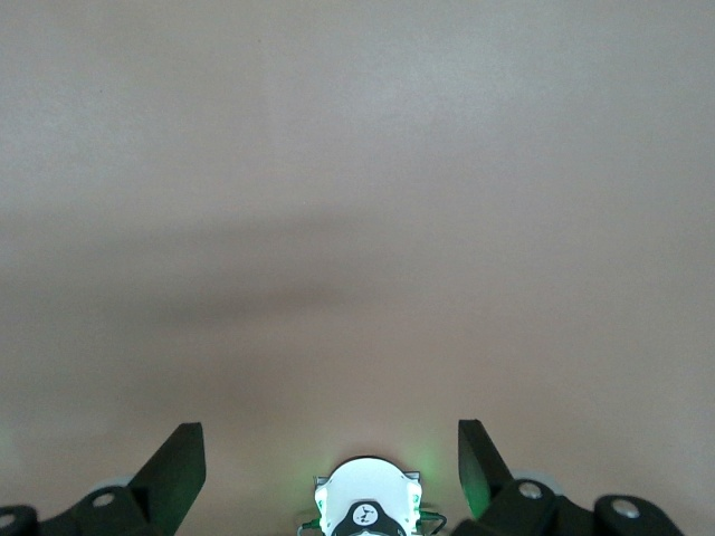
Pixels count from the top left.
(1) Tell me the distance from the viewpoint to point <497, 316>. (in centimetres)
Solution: It's about 67.5 centimetres away.
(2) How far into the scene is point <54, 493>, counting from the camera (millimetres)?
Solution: Roughly 792 millimetres from the viewpoint.
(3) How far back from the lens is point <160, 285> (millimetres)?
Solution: Close to 673 millimetres.
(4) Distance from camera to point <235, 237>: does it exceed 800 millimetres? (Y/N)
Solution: N
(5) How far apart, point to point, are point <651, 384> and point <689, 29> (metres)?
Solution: About 0.523 metres apart.
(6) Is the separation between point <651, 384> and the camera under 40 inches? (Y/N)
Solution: Y
